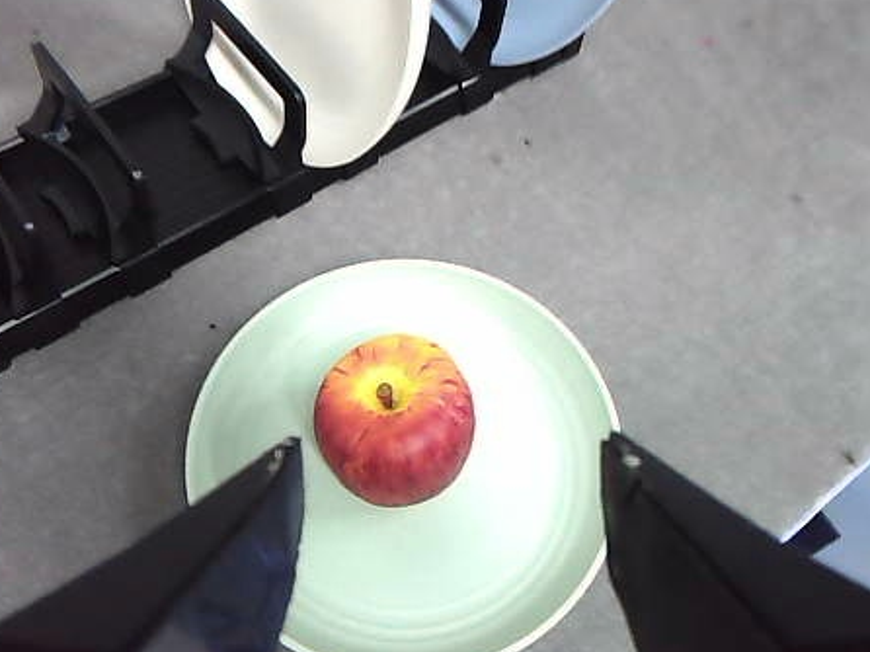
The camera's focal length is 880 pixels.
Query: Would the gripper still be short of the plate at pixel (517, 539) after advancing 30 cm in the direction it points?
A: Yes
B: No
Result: B
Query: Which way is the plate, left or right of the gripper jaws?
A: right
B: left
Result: A
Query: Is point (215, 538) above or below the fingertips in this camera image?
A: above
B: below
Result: B
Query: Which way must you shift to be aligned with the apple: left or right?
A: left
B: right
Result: A
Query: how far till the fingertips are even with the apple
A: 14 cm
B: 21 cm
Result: B
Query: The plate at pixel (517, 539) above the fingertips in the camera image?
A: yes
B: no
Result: B
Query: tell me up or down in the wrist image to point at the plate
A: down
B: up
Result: A
